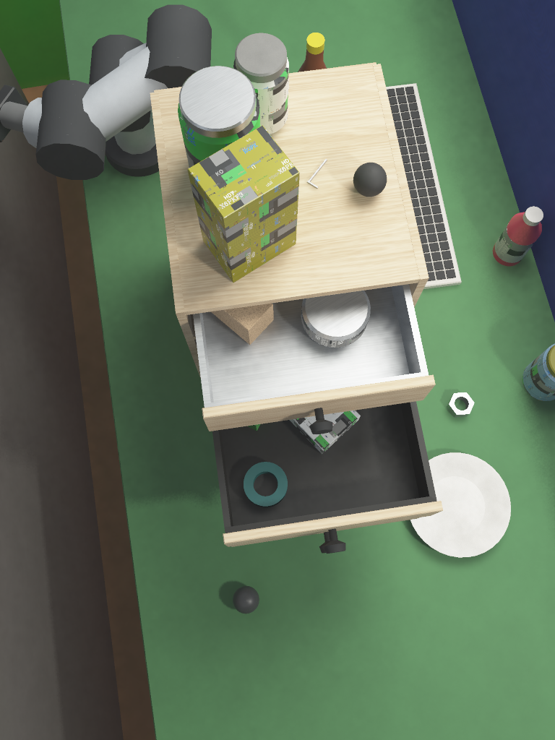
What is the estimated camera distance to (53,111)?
1.119 m

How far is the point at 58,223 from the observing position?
6.934ft

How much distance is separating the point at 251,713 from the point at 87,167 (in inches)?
35.73

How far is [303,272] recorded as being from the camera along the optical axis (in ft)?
2.756

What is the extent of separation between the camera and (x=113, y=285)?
1.325 metres

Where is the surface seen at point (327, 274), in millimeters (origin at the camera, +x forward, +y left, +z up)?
(839, -58, 112)

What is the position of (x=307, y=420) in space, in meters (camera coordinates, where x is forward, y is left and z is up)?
(0.938, -0.039, -0.066)

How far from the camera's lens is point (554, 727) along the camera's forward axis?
1116 millimetres

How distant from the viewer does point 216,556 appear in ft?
3.900

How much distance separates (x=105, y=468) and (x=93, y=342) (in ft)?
1.203

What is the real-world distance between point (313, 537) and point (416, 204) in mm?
643

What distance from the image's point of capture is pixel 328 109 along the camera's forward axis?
2.961 ft

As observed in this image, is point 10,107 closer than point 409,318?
No

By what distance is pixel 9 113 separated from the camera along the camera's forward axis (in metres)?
1.190

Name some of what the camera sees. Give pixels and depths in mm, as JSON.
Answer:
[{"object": "can", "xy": [336, 318], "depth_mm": 878}]

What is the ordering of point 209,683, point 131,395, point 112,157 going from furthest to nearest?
point 112,157 → point 131,395 → point 209,683

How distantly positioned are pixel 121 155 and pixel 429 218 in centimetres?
59.5

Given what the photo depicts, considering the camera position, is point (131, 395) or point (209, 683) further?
point (131, 395)
